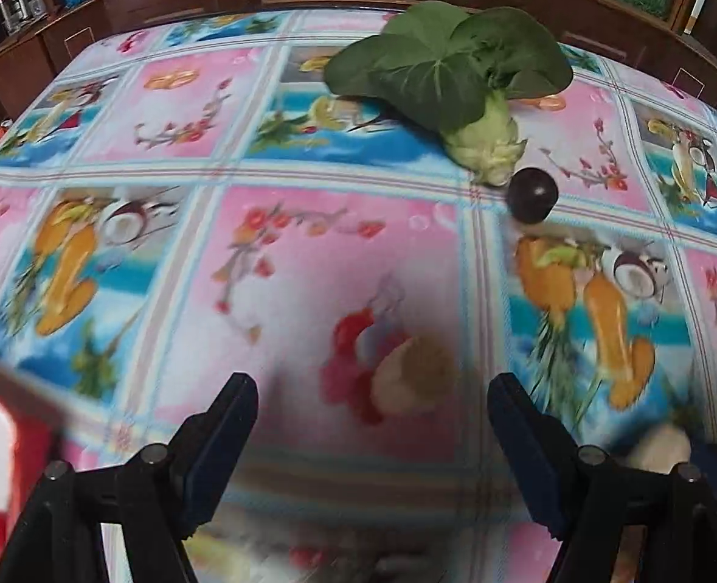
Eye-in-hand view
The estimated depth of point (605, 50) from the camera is 746 mm.
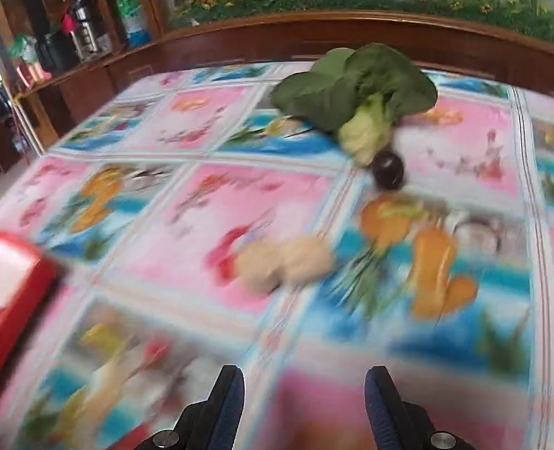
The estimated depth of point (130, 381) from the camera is 160 mm.
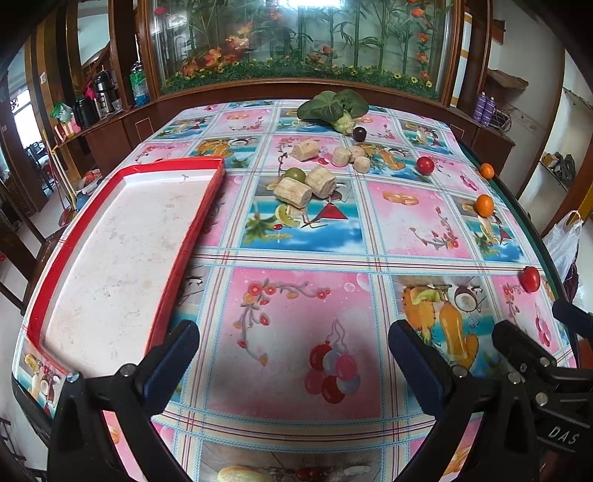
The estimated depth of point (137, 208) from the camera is 253 mm.
